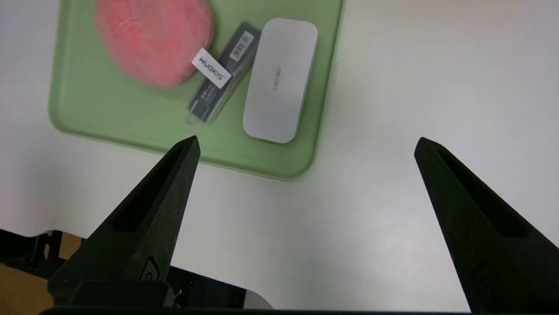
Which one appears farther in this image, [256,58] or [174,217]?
[256,58]

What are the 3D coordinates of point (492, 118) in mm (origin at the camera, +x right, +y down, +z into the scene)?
(214, -41, 285)

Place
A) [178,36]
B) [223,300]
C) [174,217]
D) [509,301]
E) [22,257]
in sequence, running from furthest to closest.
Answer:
1. [22,257]
2. [223,300]
3. [178,36]
4. [174,217]
5. [509,301]

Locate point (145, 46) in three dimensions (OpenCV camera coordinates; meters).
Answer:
(-0.137, -0.113, 0.282)

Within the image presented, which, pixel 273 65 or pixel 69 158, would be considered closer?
pixel 273 65

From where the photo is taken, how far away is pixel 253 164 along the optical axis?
1.114 feet

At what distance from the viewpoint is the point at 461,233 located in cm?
8.6

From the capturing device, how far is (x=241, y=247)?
1.135ft

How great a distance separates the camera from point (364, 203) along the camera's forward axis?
1.028 feet

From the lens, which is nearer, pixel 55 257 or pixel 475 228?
pixel 475 228

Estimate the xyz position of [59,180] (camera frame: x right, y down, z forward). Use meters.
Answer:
(-0.321, 0.030, 0.405)

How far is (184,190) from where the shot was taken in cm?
10.4

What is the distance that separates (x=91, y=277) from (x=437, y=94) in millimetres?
325

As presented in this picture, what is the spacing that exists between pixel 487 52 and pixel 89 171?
0.506 metres

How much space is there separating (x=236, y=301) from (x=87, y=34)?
460 millimetres

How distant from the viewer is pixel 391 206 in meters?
0.307

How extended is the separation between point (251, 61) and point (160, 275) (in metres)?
0.283

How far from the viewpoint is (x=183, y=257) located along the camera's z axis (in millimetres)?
364

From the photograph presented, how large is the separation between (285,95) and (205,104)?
0.101m

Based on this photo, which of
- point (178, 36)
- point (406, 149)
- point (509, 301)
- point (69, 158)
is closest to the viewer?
point (509, 301)

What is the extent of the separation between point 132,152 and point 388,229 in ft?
1.098

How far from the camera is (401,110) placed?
0.304 metres

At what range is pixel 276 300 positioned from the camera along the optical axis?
1.107 ft
